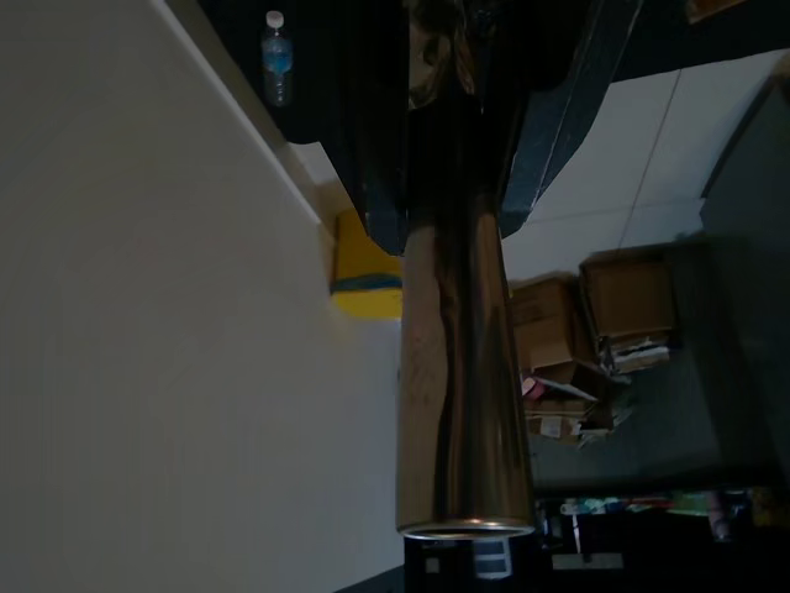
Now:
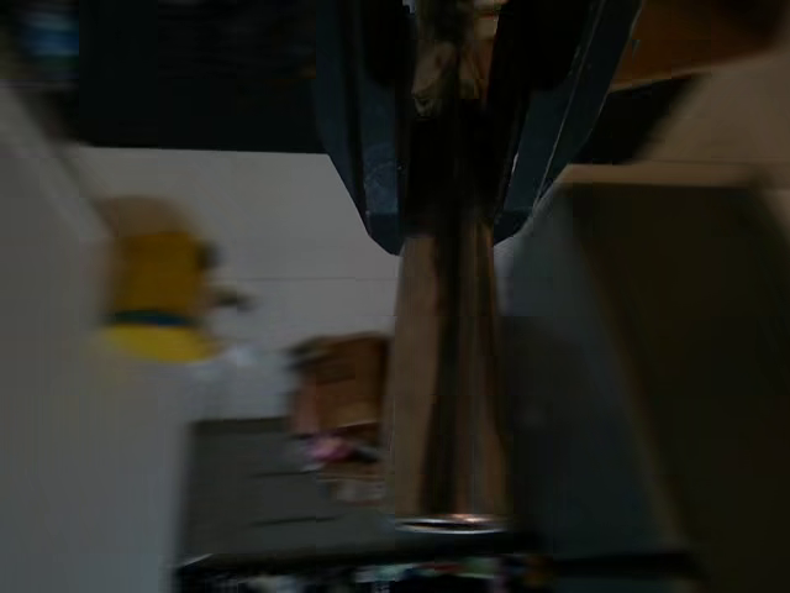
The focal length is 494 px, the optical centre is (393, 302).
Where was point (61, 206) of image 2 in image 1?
[288, 200]
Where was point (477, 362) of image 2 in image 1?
on the gripper
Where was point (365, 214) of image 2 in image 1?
on the gripper
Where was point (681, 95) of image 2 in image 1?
out of view
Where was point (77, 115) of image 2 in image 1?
[291, 119]
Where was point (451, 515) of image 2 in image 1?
on the gripper
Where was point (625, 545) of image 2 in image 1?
out of view
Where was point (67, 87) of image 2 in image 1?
[284, 97]
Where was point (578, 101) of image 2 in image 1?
on the gripper
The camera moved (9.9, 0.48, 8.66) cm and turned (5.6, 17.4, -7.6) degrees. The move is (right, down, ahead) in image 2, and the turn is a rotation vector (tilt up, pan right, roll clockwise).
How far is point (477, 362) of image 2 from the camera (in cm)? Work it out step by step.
Same point in image 1: it moves with the camera, so can't triangulate
Depth by eye: about 6.7 cm
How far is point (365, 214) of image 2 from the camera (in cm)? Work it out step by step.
Same point in image 1: it moves with the camera, so can't triangulate
Depth by eye: about 8.1 cm
